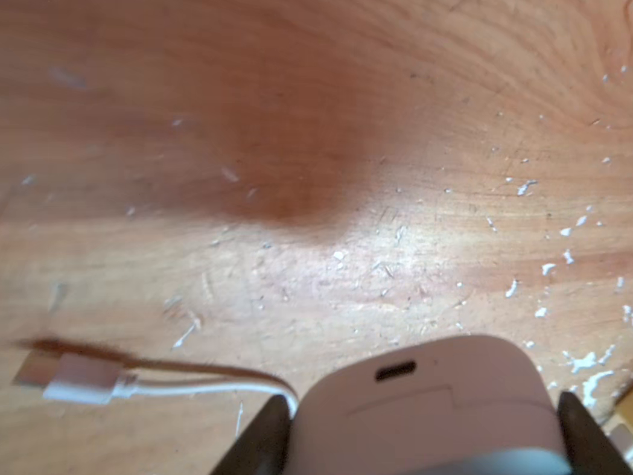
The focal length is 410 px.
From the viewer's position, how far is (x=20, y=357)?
14.1 centimetres

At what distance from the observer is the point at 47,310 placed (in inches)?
5.31

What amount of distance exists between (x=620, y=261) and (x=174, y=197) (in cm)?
18.5

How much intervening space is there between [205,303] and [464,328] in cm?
10.0

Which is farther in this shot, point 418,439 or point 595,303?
point 595,303

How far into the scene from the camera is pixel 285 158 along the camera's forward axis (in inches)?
4.82

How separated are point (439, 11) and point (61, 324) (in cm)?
13.4

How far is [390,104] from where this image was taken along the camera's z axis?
118 millimetres

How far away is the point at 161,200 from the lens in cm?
12.4

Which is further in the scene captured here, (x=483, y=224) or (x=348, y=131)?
(x=483, y=224)

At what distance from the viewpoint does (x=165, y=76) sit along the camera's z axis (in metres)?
0.11

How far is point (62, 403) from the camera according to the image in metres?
0.15

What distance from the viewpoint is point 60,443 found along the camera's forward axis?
15.7 cm

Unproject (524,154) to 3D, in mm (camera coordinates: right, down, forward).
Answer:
(75, -28, 132)

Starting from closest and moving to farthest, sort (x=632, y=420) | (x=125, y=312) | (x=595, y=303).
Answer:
(x=125, y=312)
(x=595, y=303)
(x=632, y=420)

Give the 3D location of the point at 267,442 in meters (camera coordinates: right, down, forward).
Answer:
(-0.008, 0.037, 0.089)

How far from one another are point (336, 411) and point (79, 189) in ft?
0.28

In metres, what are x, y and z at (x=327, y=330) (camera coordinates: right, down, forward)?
(0.006, 0.030, 0.154)

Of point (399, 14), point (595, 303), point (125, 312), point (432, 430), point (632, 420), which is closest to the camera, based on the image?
point (432, 430)

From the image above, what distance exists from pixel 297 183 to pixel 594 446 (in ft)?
0.31

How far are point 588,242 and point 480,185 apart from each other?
6.7 centimetres

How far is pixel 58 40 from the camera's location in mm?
104

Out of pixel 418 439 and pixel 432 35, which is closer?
pixel 418 439
